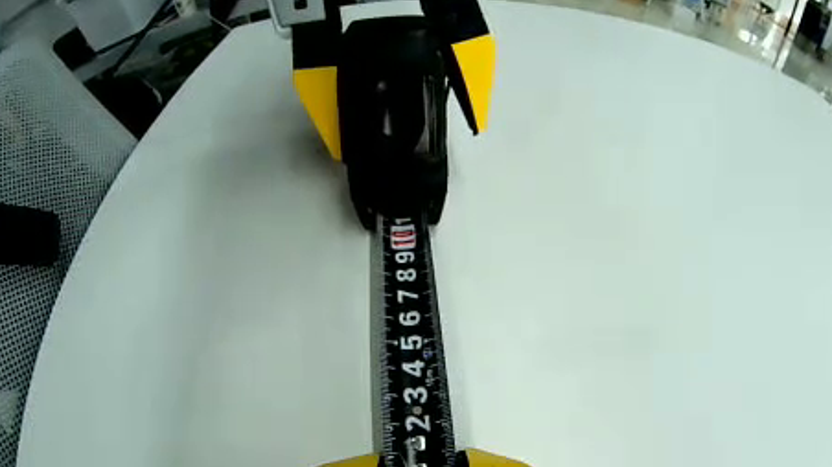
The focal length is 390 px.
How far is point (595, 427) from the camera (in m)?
0.13
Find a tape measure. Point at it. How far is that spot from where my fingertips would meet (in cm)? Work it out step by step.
Where the fingertips would meet: pixel (434, 440), depth ≈ 12.5 cm
Tape measure: pixel (415, 399), depth ≈ 12.7 cm
Ahead = object depth - fingertip depth = 12.7 - 12.5 = 0.2 cm
Right of the fingertips ≈ -0.7 cm
Down from the fingertips ≈ -1.5 cm
Distance = √(ahead² + right² + down²) = √(0.2² + (-0.7)² + (-1.5)²) = 1.7 cm
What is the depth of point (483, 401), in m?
0.14
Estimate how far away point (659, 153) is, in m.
0.23
